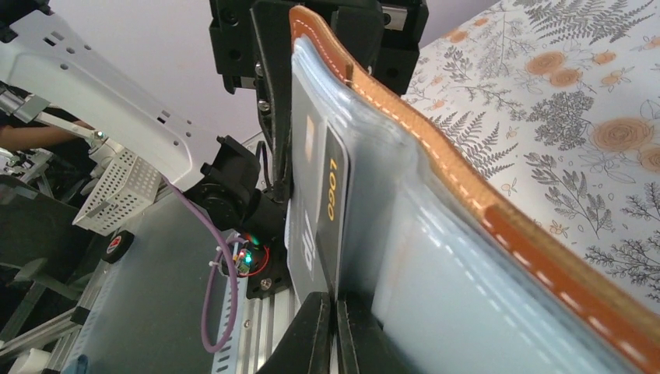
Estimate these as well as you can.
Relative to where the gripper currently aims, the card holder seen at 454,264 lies two centimetres to the right and four centimetres up.
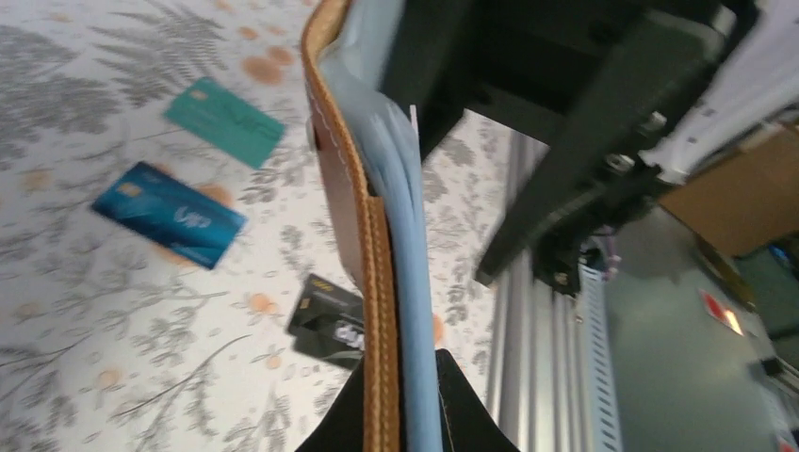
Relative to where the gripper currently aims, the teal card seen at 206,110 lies seventeen centimetres to the left and one centimetre up.
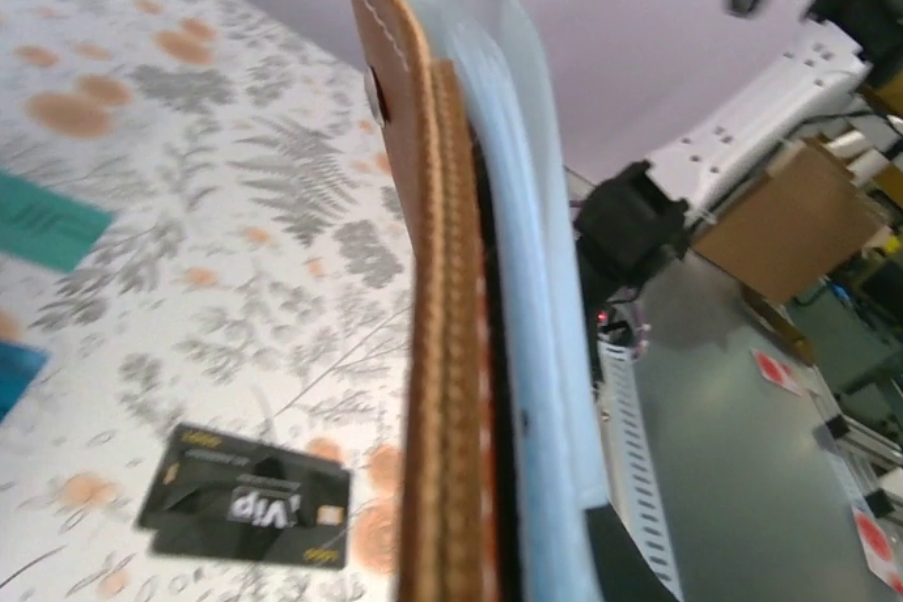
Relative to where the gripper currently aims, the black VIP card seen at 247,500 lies fourteen centimetres to the left and thirteen centimetres down.
